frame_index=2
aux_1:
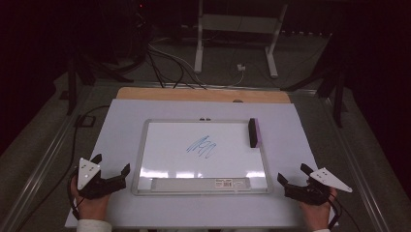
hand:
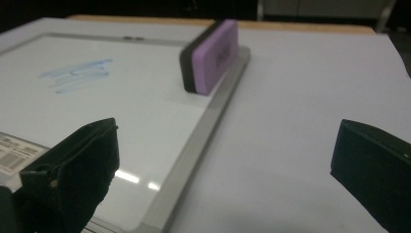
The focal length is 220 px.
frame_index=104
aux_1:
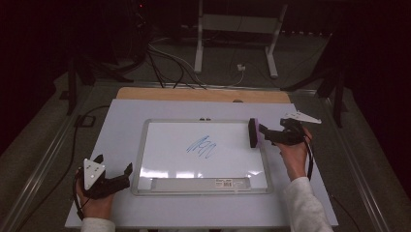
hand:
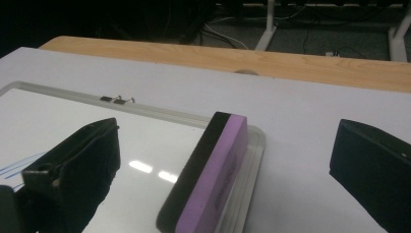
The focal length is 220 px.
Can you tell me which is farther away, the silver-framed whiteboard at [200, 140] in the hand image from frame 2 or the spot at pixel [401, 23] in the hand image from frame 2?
the spot at pixel [401, 23] in the hand image from frame 2

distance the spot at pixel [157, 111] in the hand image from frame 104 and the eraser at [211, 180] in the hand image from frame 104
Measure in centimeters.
approximately 15.5 cm

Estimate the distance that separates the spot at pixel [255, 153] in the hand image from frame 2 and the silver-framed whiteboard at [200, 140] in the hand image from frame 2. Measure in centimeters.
approximately 4.9 cm

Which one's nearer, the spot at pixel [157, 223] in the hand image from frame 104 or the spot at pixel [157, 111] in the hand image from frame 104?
the spot at pixel [157, 223] in the hand image from frame 104

